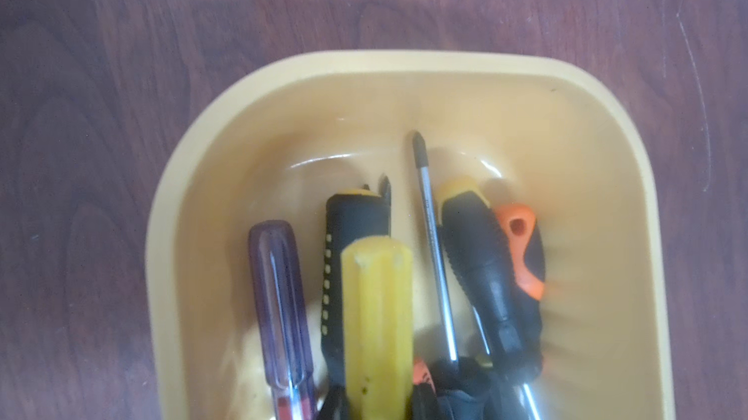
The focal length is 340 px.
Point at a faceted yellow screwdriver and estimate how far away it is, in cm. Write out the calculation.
Location: (364, 327)
Opposite edges: (345, 365), (412, 365)
Apparent size = 412 - 345 = 67 px
Physical size ≈ 1.4 cm
Depth = focal length · physical size / apparent size = 340 · 1.4 / 67 = 7.1 cm
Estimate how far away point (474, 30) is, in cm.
17.7
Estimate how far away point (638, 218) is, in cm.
12.8
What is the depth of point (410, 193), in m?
0.16
